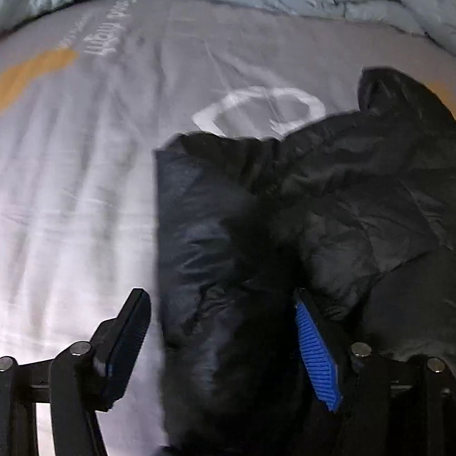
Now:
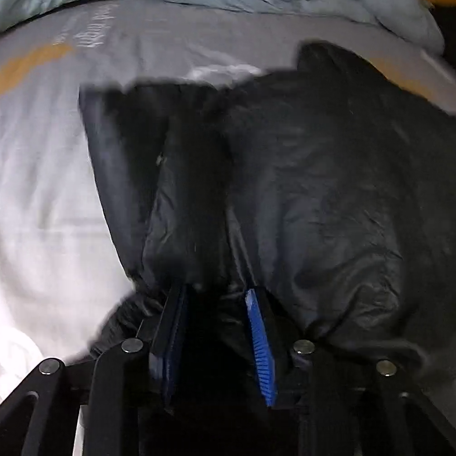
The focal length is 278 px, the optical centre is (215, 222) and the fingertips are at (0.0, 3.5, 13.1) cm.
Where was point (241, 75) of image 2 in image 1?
[291, 109]
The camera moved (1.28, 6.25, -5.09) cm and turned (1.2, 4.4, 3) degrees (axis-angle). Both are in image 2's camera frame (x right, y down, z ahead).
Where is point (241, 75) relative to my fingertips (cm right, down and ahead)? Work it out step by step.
In image 1: (291, 109)
Lens distortion: too large to triangulate
Depth ≈ 28.4 cm
Right of the camera ≈ 2.9 cm
Down from the camera ≈ -16.6 cm
Offset = (right, down, depth) − fingertips = (2.9, -16.6, 28.4) − (0.0, 3.5, 13.1) = (2.9, -20.1, 15.3) cm
Would closing now pinch that exact spot? no
